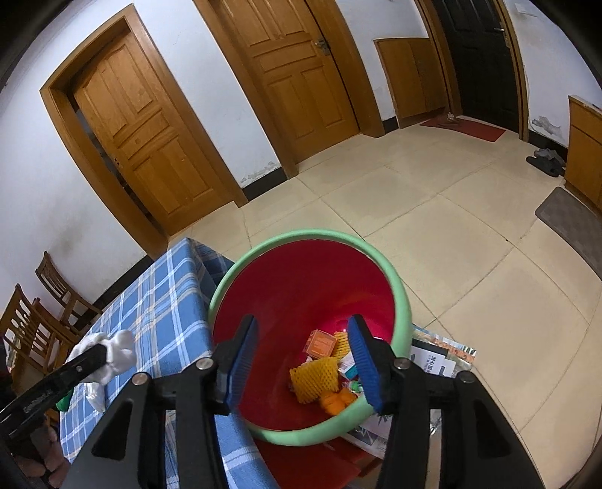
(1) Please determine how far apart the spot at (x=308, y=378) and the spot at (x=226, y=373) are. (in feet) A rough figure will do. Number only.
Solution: 1
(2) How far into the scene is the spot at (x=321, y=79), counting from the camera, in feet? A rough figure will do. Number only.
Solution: 5
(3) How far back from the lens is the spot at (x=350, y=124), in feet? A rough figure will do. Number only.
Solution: 6
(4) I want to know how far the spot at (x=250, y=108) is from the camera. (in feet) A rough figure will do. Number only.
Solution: 4
